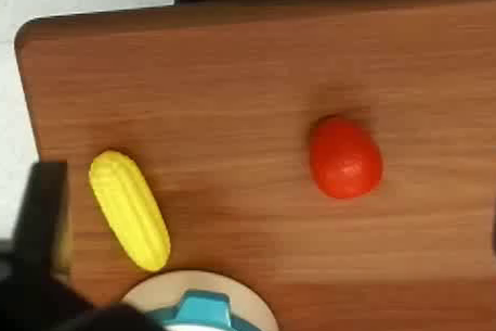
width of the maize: 0.034 metres
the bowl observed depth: 0.523 metres
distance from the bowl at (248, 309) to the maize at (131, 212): 0.109 metres
